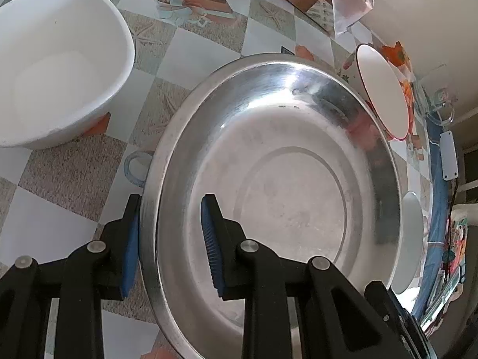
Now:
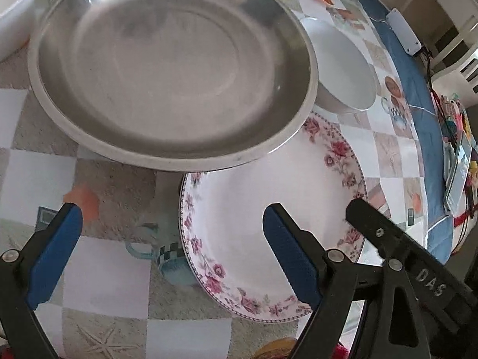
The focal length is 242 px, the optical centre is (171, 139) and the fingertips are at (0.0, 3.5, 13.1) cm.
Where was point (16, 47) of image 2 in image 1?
[78, 132]
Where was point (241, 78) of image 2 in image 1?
[336, 264]
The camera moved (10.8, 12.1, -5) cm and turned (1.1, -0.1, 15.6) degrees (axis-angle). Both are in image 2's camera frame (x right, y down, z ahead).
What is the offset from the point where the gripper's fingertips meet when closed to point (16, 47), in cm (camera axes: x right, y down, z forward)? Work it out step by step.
Match in image 1: (78, 132)
Lens distortion: too large to triangulate
Estimated depth ~ 21.5 cm
Right of the camera ~ -17.3 cm
Down from the camera ~ -10.3 cm
Offset = (right, down, depth) - fingertips = (-17.3, -10.3, 21.5) - (0.0, 3.5, 13.1) = (-17.3, -13.8, 8.4) cm
Is that point where the fingertips would close? no
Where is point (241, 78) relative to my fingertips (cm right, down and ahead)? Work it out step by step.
Match in image 1: (336, 264)
Lens distortion: too large to triangulate
Estimated depth ~ 19.9 cm
Right of the camera ~ 6.1 cm
Down from the camera ~ -5.3 cm
Offset = (right, down, depth) - fingertips = (6.1, -5.3, 19.9) - (0.0, 3.5, 13.1) = (6.1, -8.8, 6.8) cm
Is that point where the fingertips would close? no
